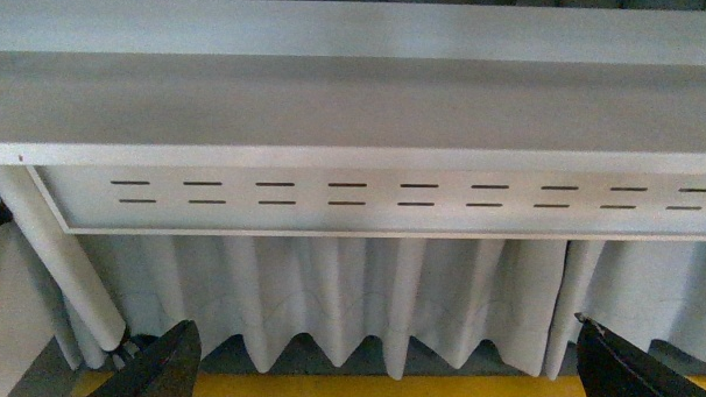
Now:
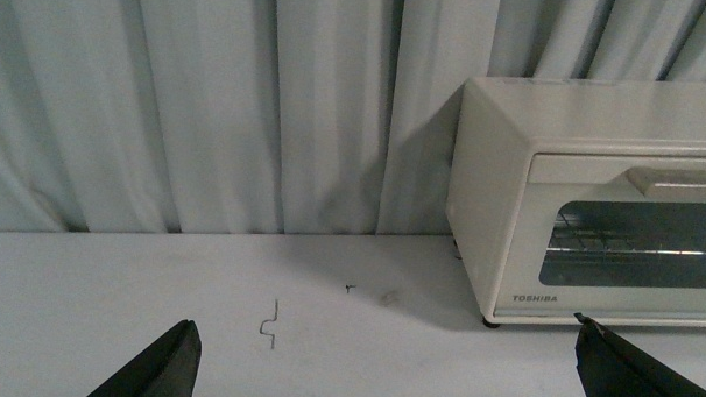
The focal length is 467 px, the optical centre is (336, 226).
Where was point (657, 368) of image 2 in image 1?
on the gripper
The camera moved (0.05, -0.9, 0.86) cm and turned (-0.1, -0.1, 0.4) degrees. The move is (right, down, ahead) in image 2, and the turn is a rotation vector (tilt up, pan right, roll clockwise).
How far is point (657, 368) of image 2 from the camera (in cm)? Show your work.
Same point in image 1: it moves with the camera, so can't triangulate
Estimated depth ≈ 8.1 cm
